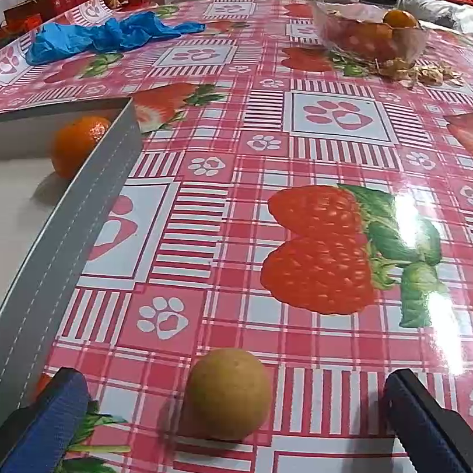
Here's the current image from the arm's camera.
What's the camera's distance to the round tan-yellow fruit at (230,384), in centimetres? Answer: 9.3 centimetres
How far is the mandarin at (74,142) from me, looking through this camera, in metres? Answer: 0.160 metres
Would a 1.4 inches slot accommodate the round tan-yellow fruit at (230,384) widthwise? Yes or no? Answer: yes
